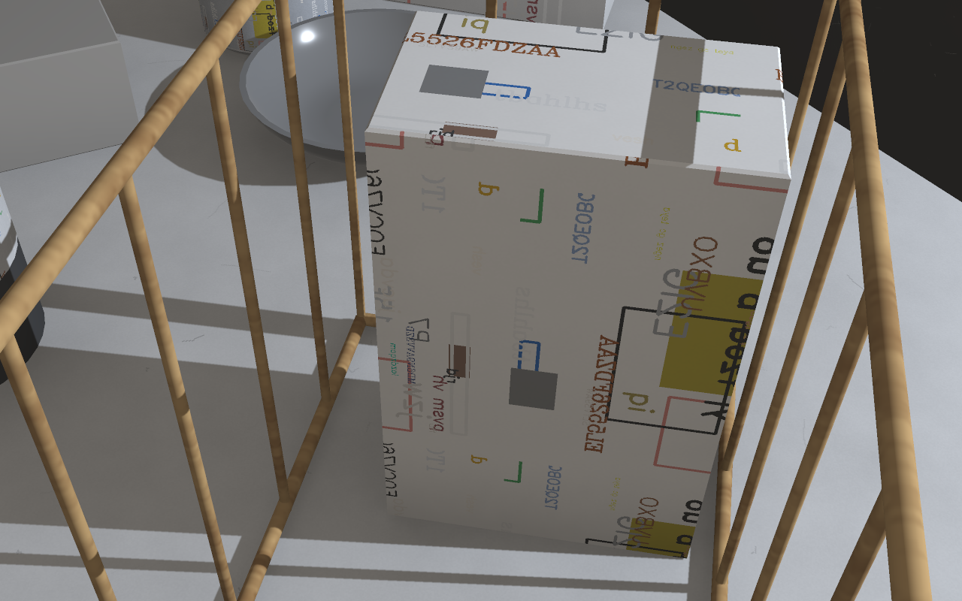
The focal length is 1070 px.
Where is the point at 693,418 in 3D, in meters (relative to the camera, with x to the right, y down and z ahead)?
(0.060, 0.033, 0.303)

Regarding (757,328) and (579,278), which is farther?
(757,328)

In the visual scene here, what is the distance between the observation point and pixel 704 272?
0.873 feet

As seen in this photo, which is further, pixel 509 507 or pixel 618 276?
pixel 509 507

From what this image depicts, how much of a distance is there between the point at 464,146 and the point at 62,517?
201mm

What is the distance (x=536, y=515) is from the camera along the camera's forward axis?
34.5 cm

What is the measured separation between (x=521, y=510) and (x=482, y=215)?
0.120 meters

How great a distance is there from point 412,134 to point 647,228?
0.061 meters

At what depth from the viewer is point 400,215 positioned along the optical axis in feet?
0.883

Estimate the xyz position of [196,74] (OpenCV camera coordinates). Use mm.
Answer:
(-61, -49, 231)

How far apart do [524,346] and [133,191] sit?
0.120m

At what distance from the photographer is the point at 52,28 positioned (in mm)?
483

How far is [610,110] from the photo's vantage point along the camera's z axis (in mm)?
261

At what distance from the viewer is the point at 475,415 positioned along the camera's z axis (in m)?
0.317

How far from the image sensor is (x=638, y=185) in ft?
0.825

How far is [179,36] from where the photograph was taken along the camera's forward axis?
58.4 cm

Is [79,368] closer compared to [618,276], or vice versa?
[618,276]
